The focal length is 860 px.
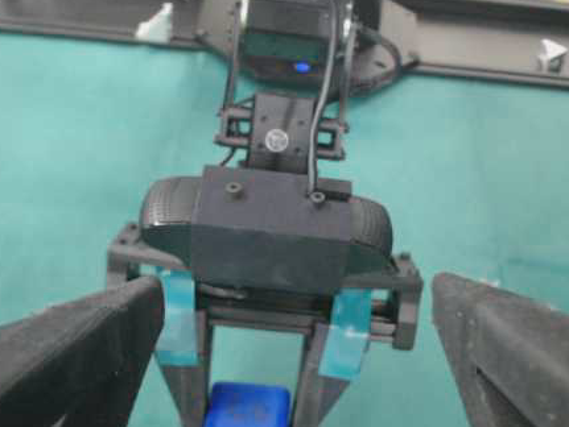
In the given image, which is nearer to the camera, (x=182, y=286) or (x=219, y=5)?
(x=182, y=286)

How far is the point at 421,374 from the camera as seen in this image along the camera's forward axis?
19.48 inches

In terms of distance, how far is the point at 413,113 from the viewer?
71.2 centimetres

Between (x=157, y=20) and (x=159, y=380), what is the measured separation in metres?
0.378

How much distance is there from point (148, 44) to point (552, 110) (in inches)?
13.88

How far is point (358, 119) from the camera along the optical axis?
698mm

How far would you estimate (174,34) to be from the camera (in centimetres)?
76.3

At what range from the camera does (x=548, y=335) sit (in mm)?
111

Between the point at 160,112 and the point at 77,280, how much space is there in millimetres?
195

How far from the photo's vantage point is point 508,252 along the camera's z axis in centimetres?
58.8

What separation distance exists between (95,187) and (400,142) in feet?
0.779

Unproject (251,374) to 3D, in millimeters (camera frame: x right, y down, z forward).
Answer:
(-19, 91, 483)

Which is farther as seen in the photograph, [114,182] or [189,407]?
[114,182]

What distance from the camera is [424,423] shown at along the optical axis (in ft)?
1.537

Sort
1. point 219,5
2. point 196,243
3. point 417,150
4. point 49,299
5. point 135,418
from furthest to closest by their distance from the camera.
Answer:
1. point 219,5
2. point 417,150
3. point 49,299
4. point 135,418
5. point 196,243

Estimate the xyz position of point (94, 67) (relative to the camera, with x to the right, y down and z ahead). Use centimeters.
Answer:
(-15.6, -11.9, 71.8)

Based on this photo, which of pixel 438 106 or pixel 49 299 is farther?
pixel 438 106

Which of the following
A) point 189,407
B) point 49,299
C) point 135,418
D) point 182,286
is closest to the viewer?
point 182,286

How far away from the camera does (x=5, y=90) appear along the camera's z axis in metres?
0.681

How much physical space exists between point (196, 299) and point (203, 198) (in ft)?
0.217

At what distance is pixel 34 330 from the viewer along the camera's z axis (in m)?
0.118

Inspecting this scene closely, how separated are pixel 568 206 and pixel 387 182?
0.136 metres

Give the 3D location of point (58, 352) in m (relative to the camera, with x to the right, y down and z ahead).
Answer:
(-0.029, 0.018, 0.109)
